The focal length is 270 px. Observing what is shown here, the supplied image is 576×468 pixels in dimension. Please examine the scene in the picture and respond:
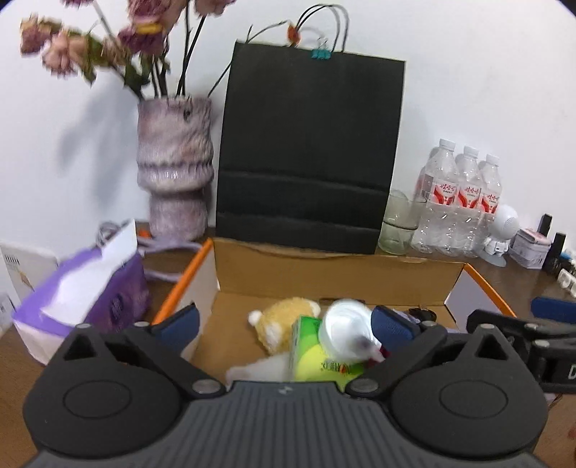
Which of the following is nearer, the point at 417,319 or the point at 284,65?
the point at 417,319

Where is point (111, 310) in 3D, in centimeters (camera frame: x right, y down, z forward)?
(-15.8, 6.1, 19.9)

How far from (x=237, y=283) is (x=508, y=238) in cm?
58.4

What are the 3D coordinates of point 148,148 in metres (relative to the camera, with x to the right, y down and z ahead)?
(-0.210, -0.141, 0.351)

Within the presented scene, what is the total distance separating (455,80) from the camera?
38.9 centimetres

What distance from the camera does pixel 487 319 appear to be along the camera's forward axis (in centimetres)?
11.6

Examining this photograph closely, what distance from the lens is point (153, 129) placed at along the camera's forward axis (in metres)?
0.337

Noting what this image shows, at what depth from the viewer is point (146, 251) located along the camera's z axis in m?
0.390

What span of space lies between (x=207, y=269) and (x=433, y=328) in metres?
0.238

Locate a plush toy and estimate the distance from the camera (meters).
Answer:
(281, 320), 0.219 meters

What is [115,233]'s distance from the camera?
0.420 m

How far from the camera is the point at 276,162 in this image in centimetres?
37.4

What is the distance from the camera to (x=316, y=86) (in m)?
0.334

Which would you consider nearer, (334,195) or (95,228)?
(334,195)

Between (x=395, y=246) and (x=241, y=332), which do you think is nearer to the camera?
(x=241, y=332)

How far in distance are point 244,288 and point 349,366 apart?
0.193 meters

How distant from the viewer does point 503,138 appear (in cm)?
42.7

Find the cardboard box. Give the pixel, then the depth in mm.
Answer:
(334, 277), 307 mm

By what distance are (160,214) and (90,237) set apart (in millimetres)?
341
